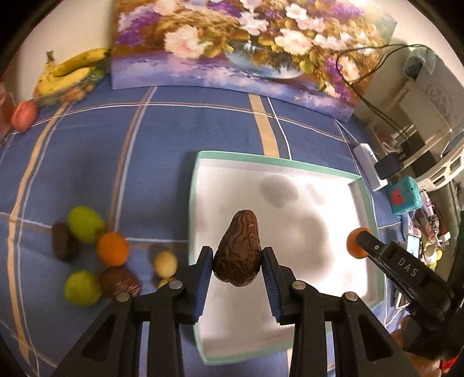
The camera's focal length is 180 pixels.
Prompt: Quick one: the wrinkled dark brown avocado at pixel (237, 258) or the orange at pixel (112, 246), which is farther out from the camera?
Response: orange

